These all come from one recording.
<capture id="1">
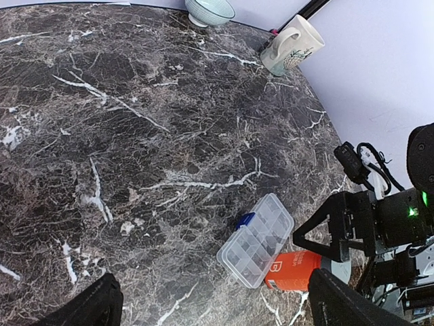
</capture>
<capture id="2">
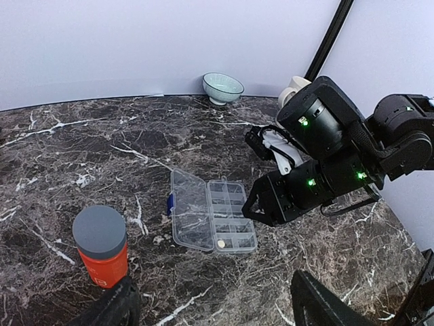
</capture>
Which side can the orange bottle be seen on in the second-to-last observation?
right
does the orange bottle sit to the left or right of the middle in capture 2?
left
